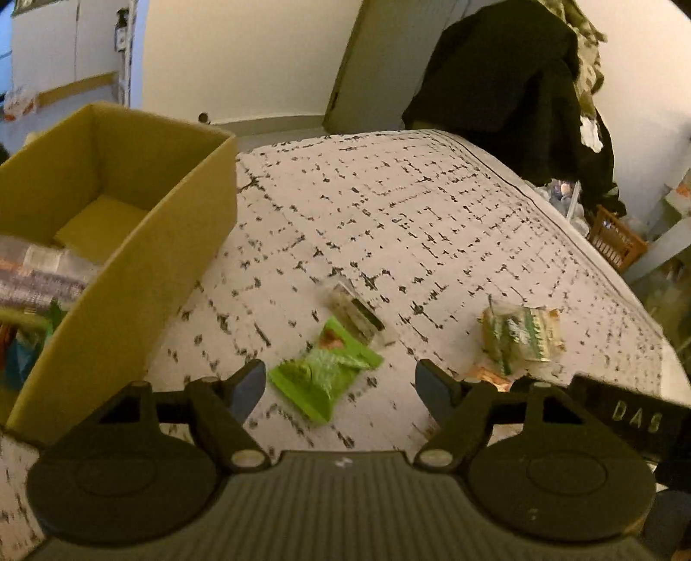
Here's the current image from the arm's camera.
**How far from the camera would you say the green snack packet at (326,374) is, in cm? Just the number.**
17.9

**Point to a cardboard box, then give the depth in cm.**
(130,276), 12.0 cm

